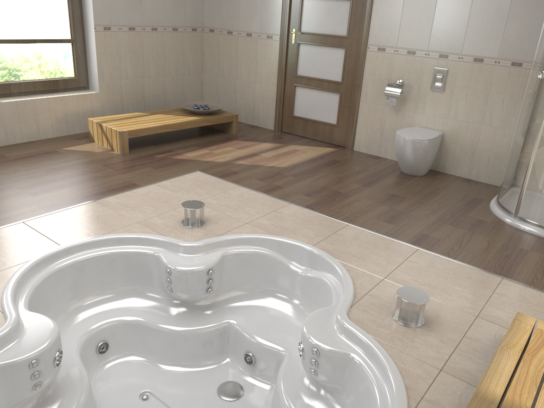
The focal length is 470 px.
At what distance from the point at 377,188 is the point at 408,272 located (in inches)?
54.2

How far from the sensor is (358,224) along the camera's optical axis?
3230mm

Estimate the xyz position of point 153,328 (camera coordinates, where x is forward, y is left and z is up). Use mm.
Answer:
(2728, 685, -721)

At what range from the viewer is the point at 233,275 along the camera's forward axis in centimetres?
294

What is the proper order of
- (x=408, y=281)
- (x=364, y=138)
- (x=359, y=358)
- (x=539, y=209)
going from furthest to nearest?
1. (x=364, y=138)
2. (x=539, y=209)
3. (x=408, y=281)
4. (x=359, y=358)

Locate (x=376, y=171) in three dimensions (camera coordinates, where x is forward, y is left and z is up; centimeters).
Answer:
(436, -97, 30)

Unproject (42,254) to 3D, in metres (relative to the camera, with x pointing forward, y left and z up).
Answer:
(2.56, 1.25, -0.27)

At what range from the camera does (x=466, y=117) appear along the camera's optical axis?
420 centimetres

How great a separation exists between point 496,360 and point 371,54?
347 cm

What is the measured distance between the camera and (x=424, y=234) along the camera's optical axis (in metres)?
3.16

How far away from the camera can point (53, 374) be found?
82.2 inches

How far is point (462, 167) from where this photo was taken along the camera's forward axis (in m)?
4.34

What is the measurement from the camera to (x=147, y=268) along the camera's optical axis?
2.85m

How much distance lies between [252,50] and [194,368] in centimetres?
388

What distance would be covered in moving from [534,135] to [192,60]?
4.07m

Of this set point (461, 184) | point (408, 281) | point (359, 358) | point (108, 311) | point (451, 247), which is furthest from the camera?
point (461, 184)

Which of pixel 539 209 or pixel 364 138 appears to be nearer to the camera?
pixel 539 209

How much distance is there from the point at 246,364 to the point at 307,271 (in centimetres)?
64

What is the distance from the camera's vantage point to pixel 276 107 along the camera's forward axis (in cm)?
546

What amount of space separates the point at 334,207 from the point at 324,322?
1.35m

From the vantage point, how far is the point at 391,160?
4.73m

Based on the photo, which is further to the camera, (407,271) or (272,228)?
(272,228)

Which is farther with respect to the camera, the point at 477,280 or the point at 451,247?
the point at 451,247
